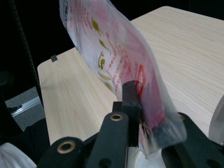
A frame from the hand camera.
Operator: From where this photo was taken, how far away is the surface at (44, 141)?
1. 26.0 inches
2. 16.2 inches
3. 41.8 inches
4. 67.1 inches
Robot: 2. 16.2 inches
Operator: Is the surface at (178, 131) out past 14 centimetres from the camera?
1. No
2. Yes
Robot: 1. No
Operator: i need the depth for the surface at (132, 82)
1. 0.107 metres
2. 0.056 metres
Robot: 1. 0.107 metres
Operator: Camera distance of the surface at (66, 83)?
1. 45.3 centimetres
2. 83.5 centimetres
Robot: 1. 45.3 centimetres
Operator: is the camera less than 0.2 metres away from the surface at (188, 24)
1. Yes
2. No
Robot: 2. No
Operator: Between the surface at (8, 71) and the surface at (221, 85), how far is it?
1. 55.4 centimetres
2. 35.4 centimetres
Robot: 1. 55.4 centimetres
